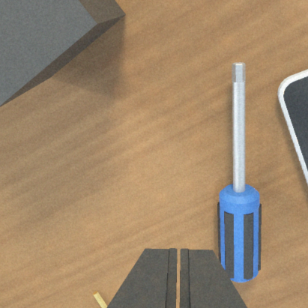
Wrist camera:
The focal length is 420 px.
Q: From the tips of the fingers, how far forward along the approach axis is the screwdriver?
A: Approx. 13.8 cm
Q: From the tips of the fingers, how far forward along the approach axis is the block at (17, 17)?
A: Approx. 9.2 cm
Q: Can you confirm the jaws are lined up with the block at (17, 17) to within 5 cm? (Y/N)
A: N
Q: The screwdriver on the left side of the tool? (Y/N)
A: N
